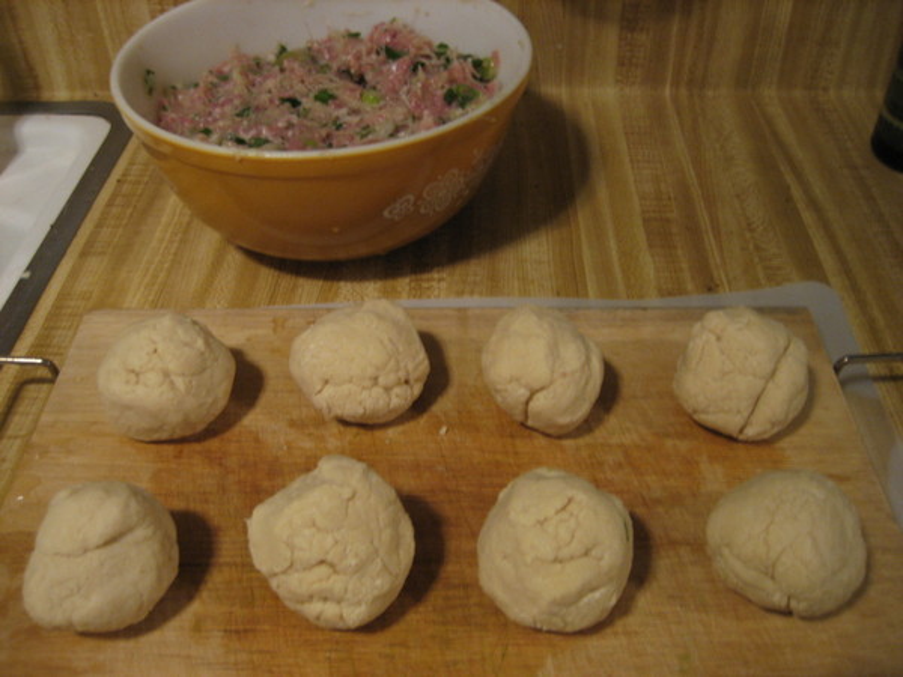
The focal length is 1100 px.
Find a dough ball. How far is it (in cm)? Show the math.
Position in the image: (334, 543)
Endpoints: (313, 471), (358, 626)
Apparent size = sqrt((358 - 313)**2 + (626 - 471)**2) = 161 px
Real size ~ 7.3 cm
Distance from the camera = focal length * real size / apparent size = 1100 * 7.3 / 161 = 49.9 cm
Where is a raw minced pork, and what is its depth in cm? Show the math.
Position in the image: (330, 91)
Endpoints: (158, 115), (492, 72)
Apparent size = sqrt((492 - 158)**2 + (115 - 72)**2) = 337 px
Real size ~ 20.0 cm
Distance from the camera = focal length * real size / apparent size = 1100 * 20.0 / 337 = 65.3 cm
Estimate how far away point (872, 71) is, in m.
0.800
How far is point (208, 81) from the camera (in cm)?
66.5
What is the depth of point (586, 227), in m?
0.714
